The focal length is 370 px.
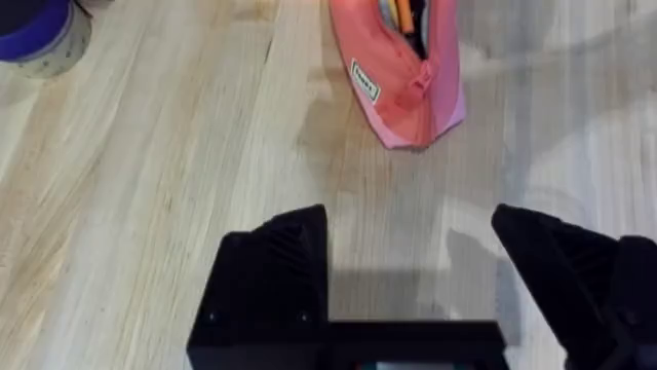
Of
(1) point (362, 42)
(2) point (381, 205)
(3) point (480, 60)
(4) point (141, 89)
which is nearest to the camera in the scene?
(1) point (362, 42)

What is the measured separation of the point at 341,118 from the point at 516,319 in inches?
8.61

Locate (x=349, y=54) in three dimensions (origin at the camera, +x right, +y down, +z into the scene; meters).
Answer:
(0.021, -0.114, 0.320)

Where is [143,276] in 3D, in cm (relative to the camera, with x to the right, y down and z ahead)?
(-15.6, 7.5, 32.0)

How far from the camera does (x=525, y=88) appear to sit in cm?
33.8

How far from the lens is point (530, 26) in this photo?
0.35 metres

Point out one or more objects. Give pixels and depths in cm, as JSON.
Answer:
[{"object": "bag", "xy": [406, 86], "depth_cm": 26.8}]

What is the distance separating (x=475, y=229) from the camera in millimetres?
307

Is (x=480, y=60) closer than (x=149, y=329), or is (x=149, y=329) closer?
(x=149, y=329)

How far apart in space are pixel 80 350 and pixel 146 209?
12.5 centimetres

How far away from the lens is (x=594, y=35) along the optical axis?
347mm

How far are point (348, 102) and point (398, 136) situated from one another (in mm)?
66

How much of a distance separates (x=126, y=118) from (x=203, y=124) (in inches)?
3.12

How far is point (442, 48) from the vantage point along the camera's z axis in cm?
26.7

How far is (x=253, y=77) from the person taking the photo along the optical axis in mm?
365

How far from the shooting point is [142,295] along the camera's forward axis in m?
0.32

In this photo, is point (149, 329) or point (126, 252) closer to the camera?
point (149, 329)

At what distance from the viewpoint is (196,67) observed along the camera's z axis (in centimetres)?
37.4
